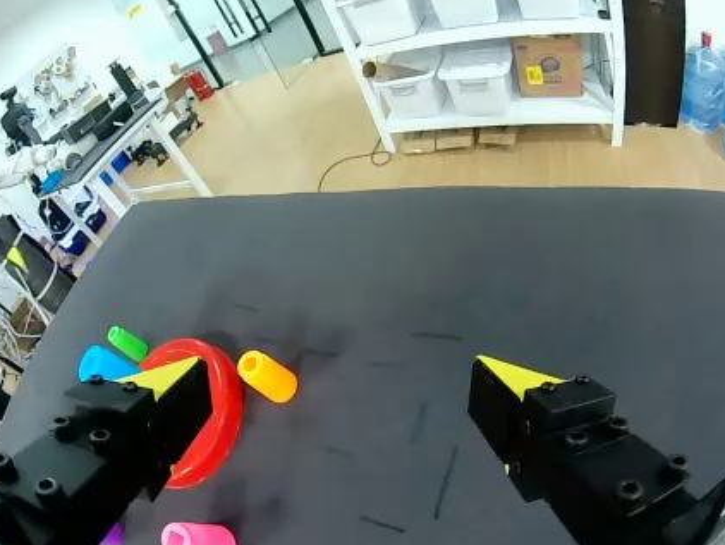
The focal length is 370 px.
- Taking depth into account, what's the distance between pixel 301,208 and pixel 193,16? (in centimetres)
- 447.3 centimetres
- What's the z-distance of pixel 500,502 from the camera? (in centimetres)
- 20.2 centimetres
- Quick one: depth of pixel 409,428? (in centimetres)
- 26.2 centimetres
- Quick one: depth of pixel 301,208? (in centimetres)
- 47.7 centimetres
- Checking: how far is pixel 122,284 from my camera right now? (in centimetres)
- 54.6 centimetres
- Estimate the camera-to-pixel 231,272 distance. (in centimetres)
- 45.2 centimetres
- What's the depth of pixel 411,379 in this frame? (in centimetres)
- 28.7 centimetres
